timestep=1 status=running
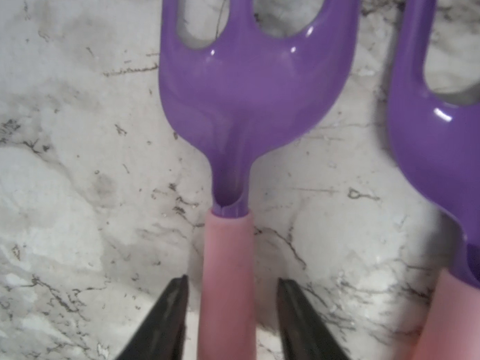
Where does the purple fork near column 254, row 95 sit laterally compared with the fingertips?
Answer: 0.4 inches to the right
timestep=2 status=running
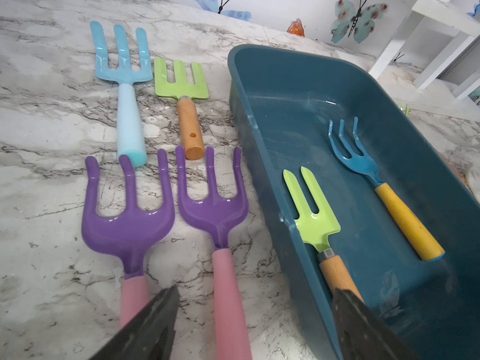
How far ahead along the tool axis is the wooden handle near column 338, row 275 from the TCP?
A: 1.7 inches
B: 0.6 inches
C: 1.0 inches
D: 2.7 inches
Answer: D
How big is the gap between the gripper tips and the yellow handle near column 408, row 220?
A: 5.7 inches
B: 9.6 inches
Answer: B
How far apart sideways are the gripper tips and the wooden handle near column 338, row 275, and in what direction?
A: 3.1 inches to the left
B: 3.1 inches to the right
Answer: B
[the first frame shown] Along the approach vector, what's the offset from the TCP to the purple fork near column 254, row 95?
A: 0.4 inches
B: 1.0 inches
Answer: B
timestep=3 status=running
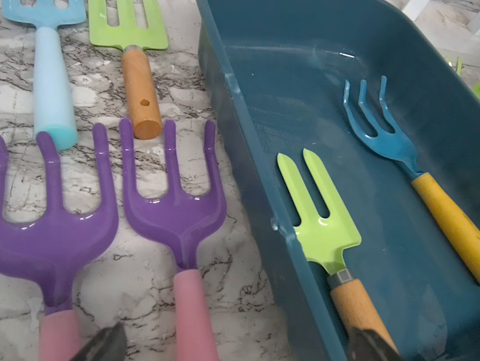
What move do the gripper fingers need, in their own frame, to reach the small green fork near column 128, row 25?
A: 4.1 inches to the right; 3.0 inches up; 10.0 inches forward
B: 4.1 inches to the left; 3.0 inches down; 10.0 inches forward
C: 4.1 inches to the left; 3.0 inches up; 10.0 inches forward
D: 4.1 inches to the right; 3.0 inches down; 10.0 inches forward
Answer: C
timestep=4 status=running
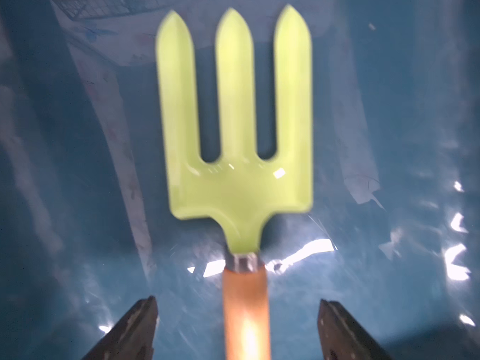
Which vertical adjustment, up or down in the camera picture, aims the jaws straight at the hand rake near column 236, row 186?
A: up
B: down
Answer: A
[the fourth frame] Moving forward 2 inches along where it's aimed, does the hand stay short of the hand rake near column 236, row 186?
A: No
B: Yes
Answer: A
